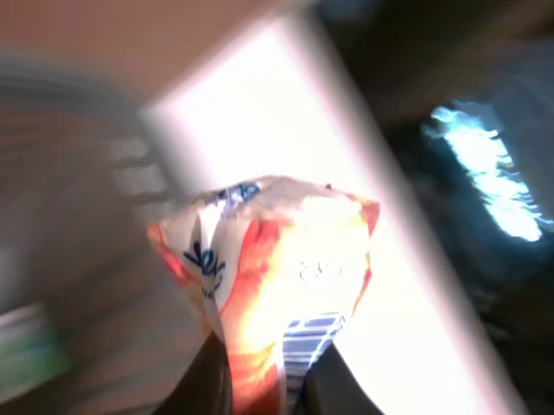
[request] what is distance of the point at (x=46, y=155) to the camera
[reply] 11.7 inches
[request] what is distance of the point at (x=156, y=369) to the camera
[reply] 13.0 inches
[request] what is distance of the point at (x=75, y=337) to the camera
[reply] 13.8 inches
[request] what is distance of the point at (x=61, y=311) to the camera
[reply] 13.8 inches
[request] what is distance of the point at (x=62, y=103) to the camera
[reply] 10.4 inches
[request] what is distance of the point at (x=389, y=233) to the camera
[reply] 21.6 inches
